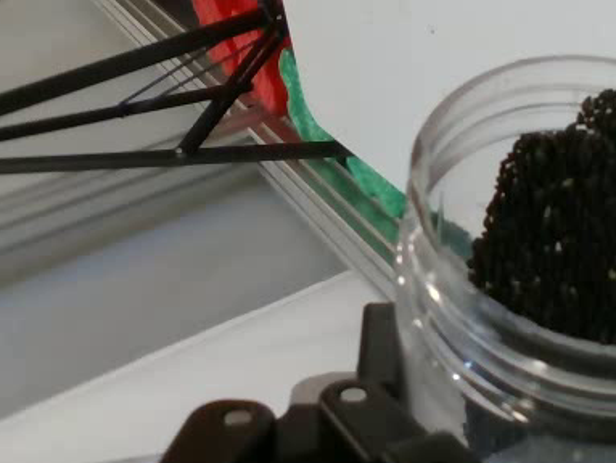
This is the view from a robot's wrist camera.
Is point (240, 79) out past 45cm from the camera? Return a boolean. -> true
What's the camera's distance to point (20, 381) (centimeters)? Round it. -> Point (20, 381) sits about 97cm away.
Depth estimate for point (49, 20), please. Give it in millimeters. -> Roughly 1837mm from the viewpoint.
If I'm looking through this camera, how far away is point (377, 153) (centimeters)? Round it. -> Point (377, 153) sits about 78cm away.
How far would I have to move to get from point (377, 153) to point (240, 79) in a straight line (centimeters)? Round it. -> Close to 22cm.
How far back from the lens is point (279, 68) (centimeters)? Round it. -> Looks like 109cm.
